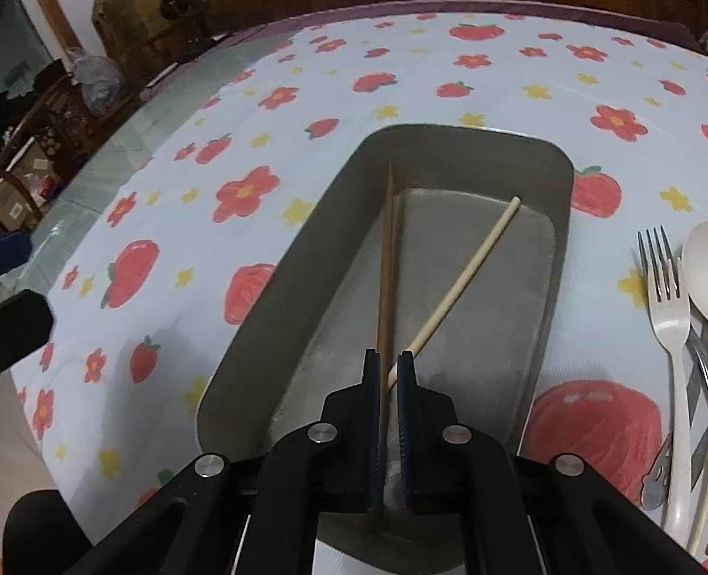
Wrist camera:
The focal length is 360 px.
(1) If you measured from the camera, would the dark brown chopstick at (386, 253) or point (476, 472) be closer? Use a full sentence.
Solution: Of the dark brown chopstick at (386, 253) and point (476, 472), the camera is closer to point (476, 472).
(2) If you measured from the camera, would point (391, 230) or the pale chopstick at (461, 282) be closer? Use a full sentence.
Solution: Of point (391, 230) and the pale chopstick at (461, 282), the camera is closer to the pale chopstick at (461, 282).
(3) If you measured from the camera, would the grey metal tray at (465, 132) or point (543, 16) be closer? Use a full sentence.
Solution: Of the grey metal tray at (465, 132) and point (543, 16), the camera is closer to the grey metal tray at (465, 132).
